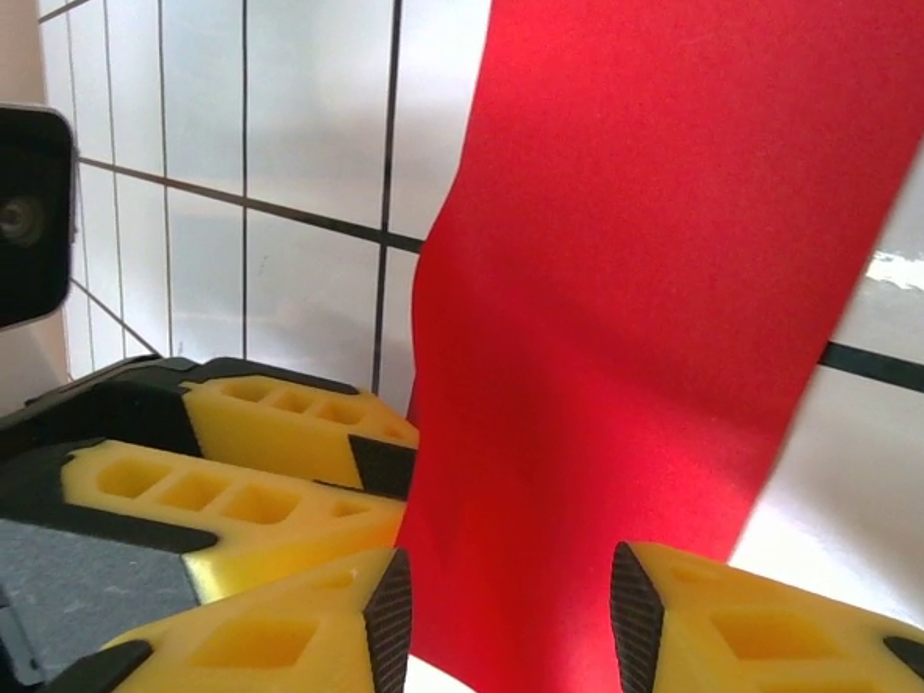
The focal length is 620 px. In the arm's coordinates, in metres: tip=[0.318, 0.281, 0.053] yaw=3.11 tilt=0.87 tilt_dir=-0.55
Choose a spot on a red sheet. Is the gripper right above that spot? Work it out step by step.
Red sheet: pixel (692, 144)
Going straight down, the gripper lands at: (661, 511)
Gap right in the image ≈ 0.008 m
Gap up in the image ≈ 0.068 m
Image right, in the arm's axes = (cos(yaw), sin(yaw)) = (cos(3.11), sin(3.11)) = (-1.000, 0.032)
Image up, in the arm's axes = (-sin(yaw), cos(yaw)) = (-0.032, -1.000)
Move = gap right × image right + gap up × image up = 0.008 × (-1.000, 0.032) + 0.068 × (-0.032, -1.000) = (-0.010, -0.068) m
Goal = tip + move = (0.318, 0.281) + (-0.010, -0.068) = (0.308, 0.213) m
Distance to move = √((-0.010)² + (-0.068)²) = 0.069 m
Lined up (within 0.02 m)? 0.069 ≥ 0.02, so no
